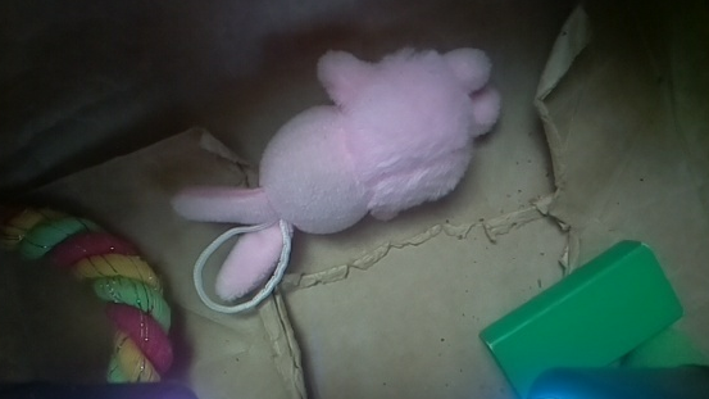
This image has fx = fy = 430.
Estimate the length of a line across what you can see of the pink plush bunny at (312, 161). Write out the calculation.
Physical span ~ 10.2 cm
Endpoints: (196, 220), (490, 71)
Span in the image = sqrt((490 - 196)**2 + (220 - 71)**2) = 330 px
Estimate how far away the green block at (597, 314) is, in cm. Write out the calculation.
Physical span ~ 6.3 cm
Endpoints: (505, 374), (663, 272)
Span in the image = sqrt((663 - 505)**2 + (374 - 272)**2) = 188 px
Depth = focal length * physical span / span in the image = 430 * 6.3 / 188 = 14.4 cm
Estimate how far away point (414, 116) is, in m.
0.114
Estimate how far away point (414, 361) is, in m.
0.150
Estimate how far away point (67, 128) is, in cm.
13.5
